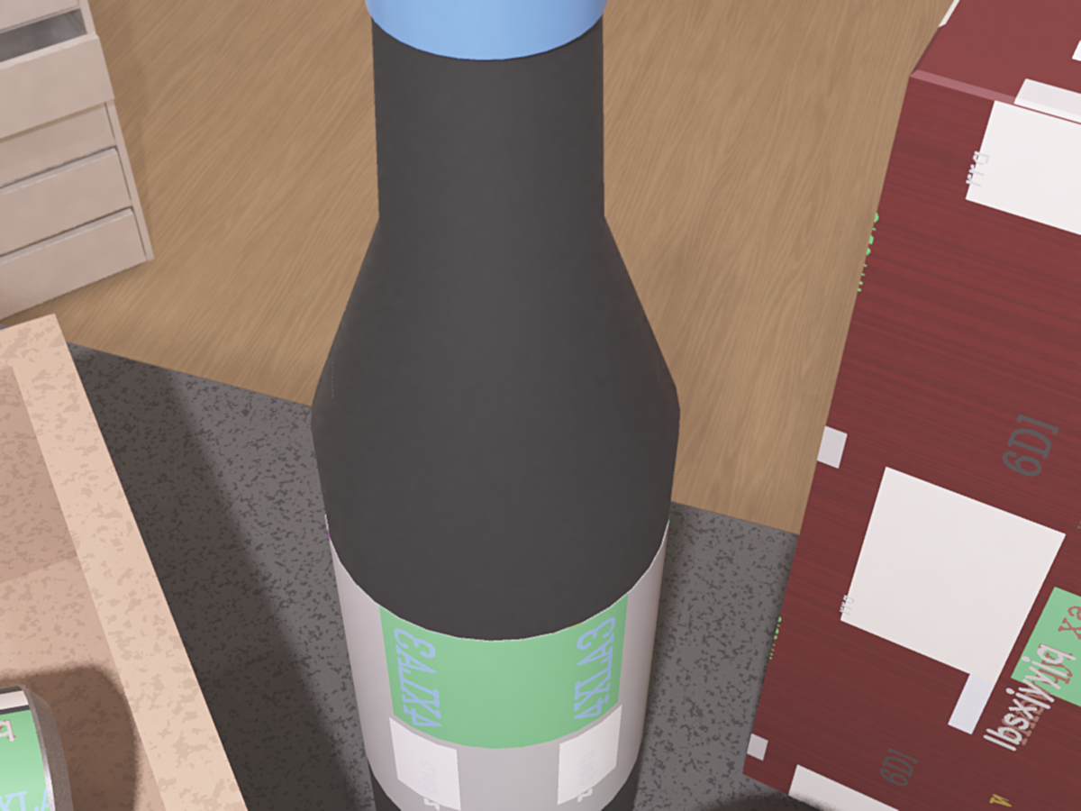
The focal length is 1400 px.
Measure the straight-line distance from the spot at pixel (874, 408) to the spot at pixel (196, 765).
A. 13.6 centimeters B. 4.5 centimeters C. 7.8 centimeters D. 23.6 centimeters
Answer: A
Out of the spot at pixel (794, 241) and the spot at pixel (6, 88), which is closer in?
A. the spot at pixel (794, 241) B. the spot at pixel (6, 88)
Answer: B
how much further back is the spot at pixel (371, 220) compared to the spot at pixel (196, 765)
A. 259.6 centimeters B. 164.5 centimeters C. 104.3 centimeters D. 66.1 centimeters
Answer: B
